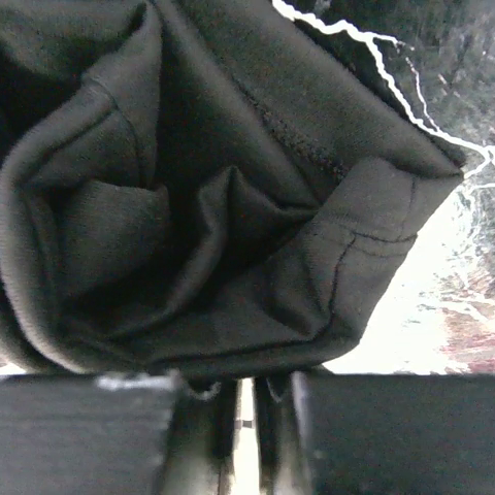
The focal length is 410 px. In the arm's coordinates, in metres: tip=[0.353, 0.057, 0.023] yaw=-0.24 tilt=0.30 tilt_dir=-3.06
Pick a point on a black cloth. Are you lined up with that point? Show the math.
Black cloth: pixel (161, 185)
Going straight down, the gripper lands at: (254, 276)
Gap right in the picture ≈ -0.020 m
Gap up in the picture ≈ 0.060 m
Picture right, in the arm's axes = (cos(yaw), sin(yaw)) = (cos(-0.24), sin(-0.24)) = (0.971, -0.238)
Picture up, in the arm's axes = (-sin(yaw), cos(yaw)) = (0.238, 0.971)
Move = gap right × picture right + gap up × picture up = -0.020 × (0.971, -0.238) + 0.060 × (0.238, 0.971) = (-0.005, 0.063) m
Target = tip + move = (0.353, 0.057) + (-0.005, 0.063) = (0.348, 0.120) m
Distance to move = √((-0.005)² + 0.063²) = 0.063 m
Lined up (within 0.02 m)? 0.063 ≥ 0.02, so no
